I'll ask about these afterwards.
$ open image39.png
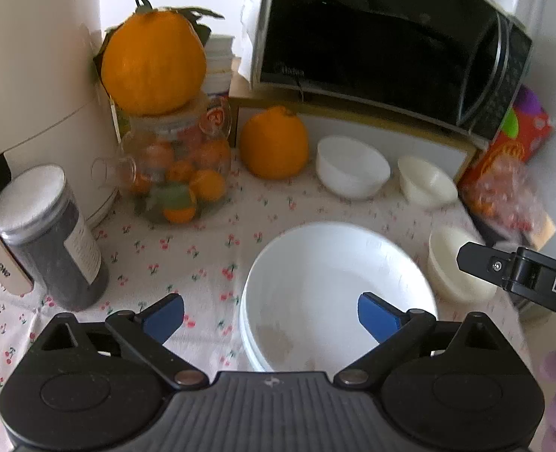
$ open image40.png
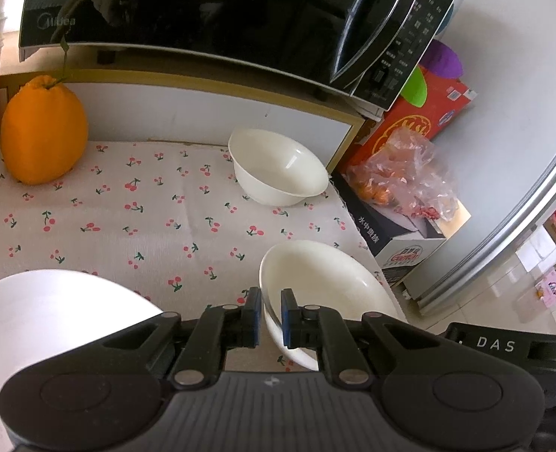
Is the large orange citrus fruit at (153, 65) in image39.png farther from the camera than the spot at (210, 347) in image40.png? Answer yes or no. yes
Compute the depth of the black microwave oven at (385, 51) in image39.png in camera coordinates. 31 cm
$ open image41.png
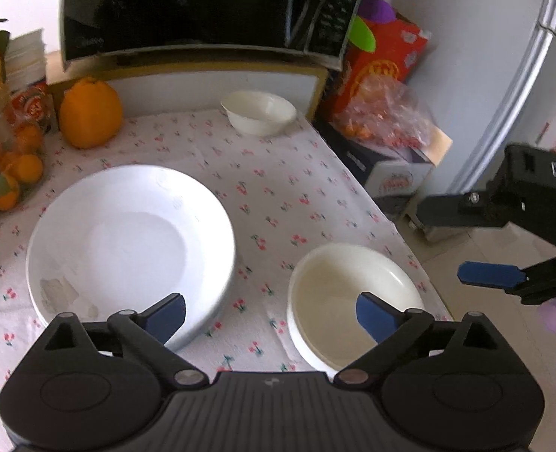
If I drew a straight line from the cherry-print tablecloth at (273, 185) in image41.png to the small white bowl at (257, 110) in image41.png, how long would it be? 17 cm
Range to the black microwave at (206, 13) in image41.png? 30 cm
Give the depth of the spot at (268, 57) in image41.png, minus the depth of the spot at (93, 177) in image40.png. 23 cm
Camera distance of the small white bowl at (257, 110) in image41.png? 43 cm
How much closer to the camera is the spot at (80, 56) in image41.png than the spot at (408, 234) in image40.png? 31 cm
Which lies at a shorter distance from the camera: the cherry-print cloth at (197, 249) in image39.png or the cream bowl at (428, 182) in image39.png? the cherry-print cloth
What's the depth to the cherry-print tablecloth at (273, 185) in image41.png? 35 cm
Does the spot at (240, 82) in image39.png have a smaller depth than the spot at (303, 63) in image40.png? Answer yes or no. no
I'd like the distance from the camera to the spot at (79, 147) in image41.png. 30 cm
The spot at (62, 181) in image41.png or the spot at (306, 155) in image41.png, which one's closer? the spot at (62, 181) in image41.png
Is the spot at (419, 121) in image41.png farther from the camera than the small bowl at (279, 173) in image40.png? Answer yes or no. yes
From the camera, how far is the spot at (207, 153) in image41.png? 36 cm
